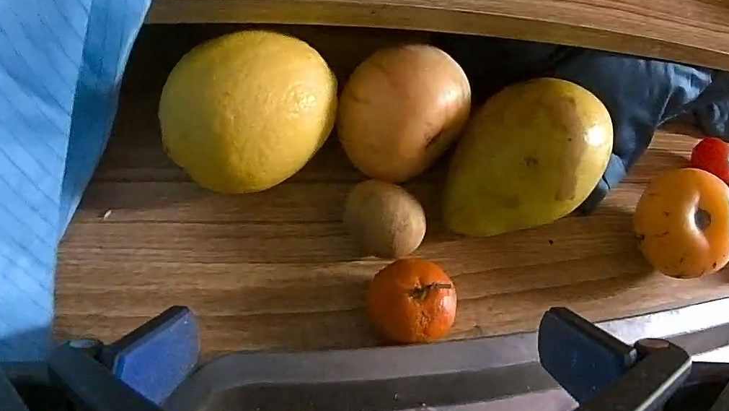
**Question:** If you subtract the horizontal image position of the lemon at pixel x=249, y=102 from that of the big orange fruit at pixel x=686, y=214, measured from the left edge, is the result positive?
(a) no
(b) yes
**Answer:** b

**Question:** When passing the lemon at pixel x=249, y=102 over to the big orange fruit at pixel x=686, y=214, does the object travel rightward in the photo?
(a) yes
(b) no
**Answer:** a

